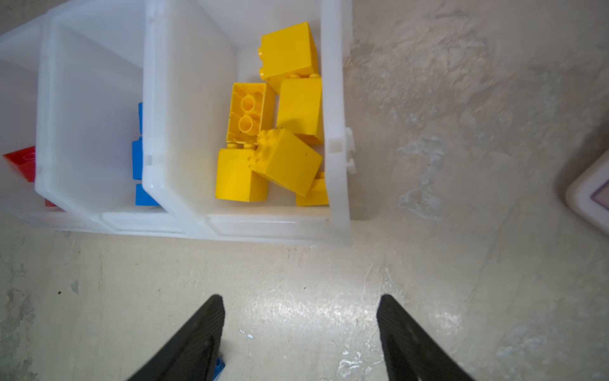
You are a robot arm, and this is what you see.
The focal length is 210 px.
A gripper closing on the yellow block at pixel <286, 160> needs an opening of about 3.3 cm.
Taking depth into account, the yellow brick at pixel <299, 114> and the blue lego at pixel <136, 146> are 18.7 cm apart.
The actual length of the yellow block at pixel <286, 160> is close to 4.7 cm.
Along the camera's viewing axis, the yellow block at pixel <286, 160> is 15.1 cm out.
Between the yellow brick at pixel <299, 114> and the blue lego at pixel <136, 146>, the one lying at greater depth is the blue lego.
